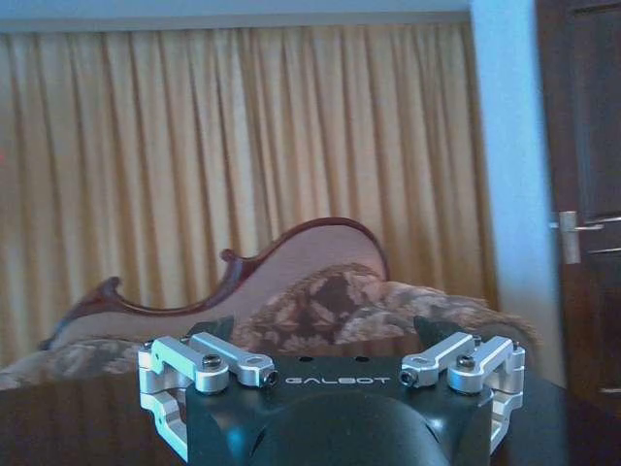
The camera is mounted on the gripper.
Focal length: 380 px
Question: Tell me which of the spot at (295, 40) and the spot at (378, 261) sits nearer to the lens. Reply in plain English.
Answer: The nearer one is the spot at (378, 261).

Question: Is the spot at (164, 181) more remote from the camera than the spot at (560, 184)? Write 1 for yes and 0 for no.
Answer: 1

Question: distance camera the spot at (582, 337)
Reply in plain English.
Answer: Somewhere near 1.72 metres.

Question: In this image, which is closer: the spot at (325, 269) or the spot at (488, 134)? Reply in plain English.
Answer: Going with the spot at (325, 269).

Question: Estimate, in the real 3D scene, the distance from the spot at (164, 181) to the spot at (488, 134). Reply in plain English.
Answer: 1.96 metres or so.

